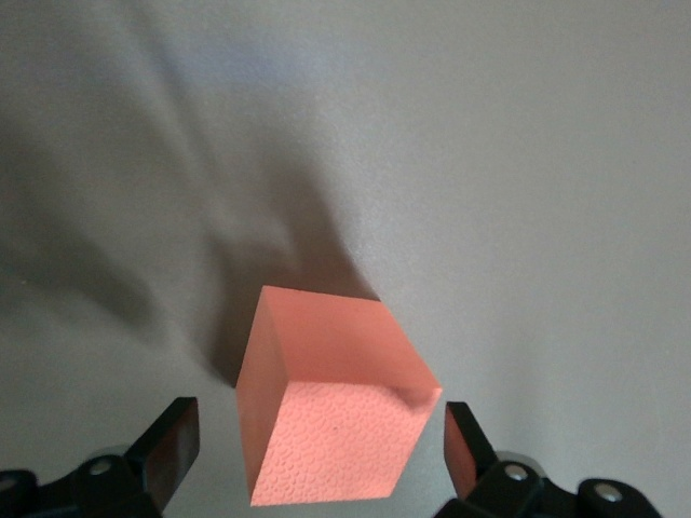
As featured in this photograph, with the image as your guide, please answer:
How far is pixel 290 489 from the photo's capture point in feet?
0.49

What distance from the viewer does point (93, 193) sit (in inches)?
5.72

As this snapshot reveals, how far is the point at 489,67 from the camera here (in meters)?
0.17

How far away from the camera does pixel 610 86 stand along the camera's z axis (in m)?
0.19

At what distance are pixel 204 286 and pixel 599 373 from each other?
10.54 inches

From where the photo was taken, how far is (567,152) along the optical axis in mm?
196

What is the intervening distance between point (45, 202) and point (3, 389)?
0.273 ft

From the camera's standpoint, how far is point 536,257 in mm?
220

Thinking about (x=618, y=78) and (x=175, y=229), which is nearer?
(x=175, y=229)

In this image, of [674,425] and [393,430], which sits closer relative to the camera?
[393,430]

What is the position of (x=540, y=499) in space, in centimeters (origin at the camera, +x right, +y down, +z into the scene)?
(4.5, 5.6, 9.8)

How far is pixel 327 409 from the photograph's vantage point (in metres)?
0.14

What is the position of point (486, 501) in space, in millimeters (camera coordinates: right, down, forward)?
(30, 51, 90)

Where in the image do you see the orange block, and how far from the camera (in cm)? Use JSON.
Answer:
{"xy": [336, 414], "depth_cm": 14.1}

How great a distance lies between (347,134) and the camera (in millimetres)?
162

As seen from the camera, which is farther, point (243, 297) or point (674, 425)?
point (674, 425)

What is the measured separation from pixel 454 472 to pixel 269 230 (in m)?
0.11

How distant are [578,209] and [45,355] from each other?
252mm
